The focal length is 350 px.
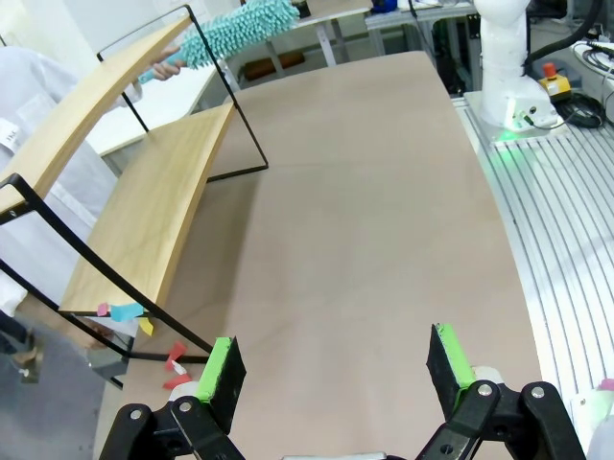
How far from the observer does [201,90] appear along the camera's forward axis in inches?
44.74

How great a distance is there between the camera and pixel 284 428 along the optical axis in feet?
1.223

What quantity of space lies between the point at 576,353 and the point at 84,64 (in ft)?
7.361

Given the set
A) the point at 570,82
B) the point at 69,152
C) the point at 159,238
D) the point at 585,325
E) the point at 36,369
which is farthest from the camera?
the point at 36,369

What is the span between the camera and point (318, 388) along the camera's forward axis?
39.4 centimetres

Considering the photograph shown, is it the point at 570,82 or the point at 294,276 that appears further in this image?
the point at 570,82

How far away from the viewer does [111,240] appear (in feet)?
1.432

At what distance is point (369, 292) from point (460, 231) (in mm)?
160

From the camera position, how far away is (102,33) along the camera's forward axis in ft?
4.668

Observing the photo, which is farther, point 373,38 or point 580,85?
point 373,38

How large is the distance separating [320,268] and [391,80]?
54.5 cm

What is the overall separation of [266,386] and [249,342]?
2.78 inches

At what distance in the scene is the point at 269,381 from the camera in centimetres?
41.7

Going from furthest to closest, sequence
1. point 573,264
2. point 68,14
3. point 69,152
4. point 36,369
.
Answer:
point 36,369 > point 68,14 > point 573,264 > point 69,152

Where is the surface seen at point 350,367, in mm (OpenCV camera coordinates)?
(49, 160, 400)

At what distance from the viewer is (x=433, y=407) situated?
339 mm

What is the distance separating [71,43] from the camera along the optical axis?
1332 mm

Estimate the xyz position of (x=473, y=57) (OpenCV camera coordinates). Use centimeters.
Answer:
(95.0, -104.4, 169.2)

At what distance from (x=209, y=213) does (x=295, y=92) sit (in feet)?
1.412

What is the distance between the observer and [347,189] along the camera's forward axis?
58.8 cm

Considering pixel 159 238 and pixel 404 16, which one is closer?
pixel 159 238

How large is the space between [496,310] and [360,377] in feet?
0.615

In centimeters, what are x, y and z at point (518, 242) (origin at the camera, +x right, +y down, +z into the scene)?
(39.4, 1.4, 57.9)
